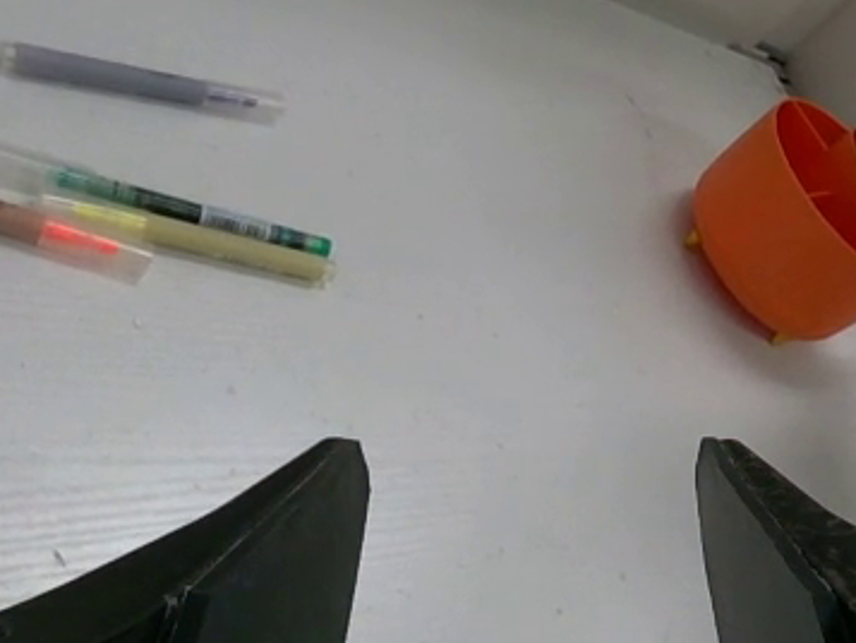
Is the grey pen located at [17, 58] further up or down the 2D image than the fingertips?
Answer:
Up
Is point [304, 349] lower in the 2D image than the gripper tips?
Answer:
No
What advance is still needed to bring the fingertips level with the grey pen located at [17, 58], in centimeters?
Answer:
About 23.9 centimeters
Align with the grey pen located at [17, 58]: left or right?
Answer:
Left
